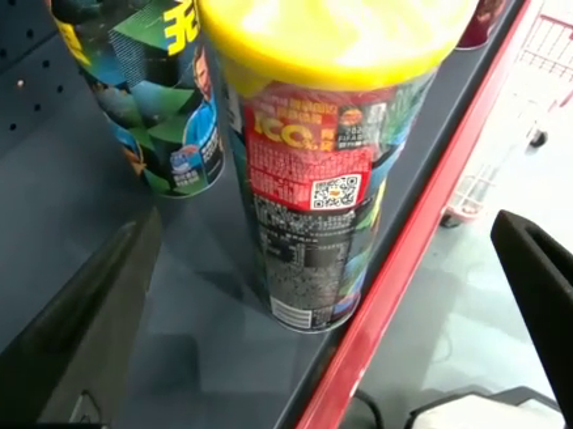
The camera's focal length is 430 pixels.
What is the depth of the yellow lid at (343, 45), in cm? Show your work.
Physical size ≈ 5.7 cm
Edges: (215, 45), (454, 45)
Apparent size = 454 - 215 = 239 px
Distance = focal length × physical size / apparent size = 430 × 5.7 / 239 = 10.3 cm
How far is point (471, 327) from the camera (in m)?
1.283
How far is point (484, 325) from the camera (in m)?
1.290
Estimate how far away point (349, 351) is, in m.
0.275
